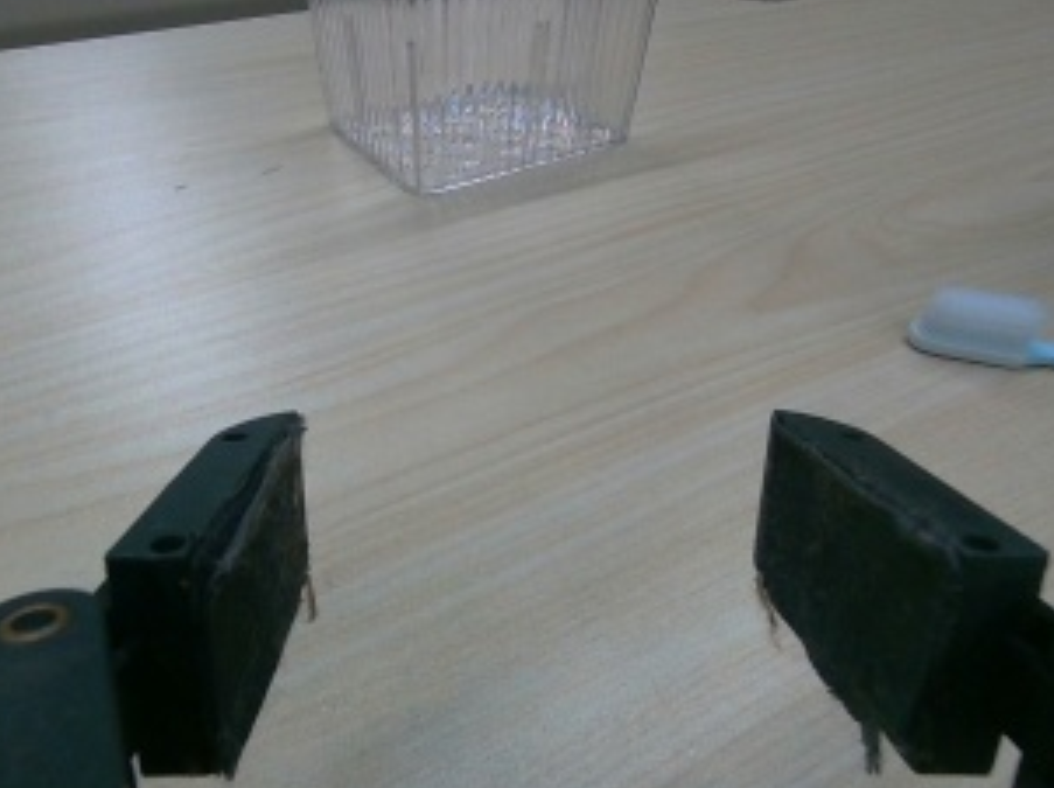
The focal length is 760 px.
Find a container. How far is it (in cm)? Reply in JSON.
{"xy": [481, 75], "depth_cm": 24.5}
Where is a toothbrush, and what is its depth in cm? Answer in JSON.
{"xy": [975, 327], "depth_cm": 20.1}
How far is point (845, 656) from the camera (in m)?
0.08
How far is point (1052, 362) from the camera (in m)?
0.20
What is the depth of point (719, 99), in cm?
34.0
